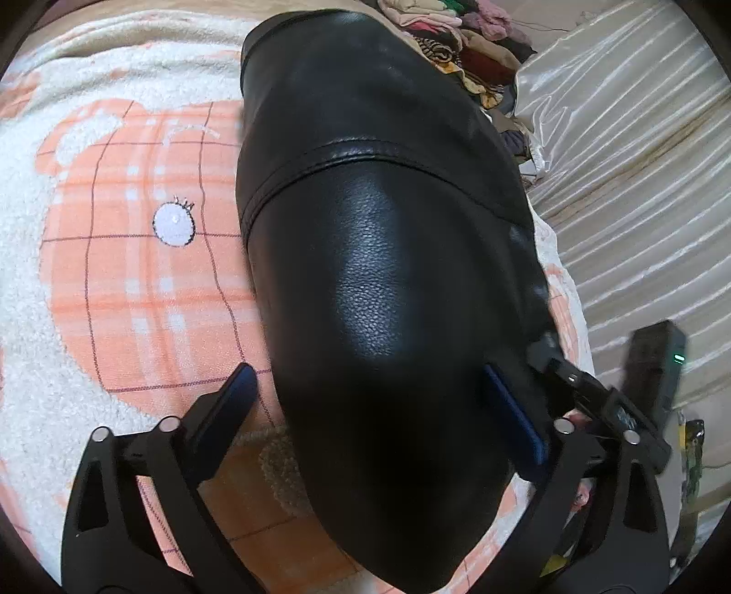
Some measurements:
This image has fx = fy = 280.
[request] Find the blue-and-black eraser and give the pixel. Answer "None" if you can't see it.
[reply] None
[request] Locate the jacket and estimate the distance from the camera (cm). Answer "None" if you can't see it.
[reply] <379, 229>, 8.4 centimetres
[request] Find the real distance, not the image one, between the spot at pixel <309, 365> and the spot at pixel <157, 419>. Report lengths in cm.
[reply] 7.7 centimetres.
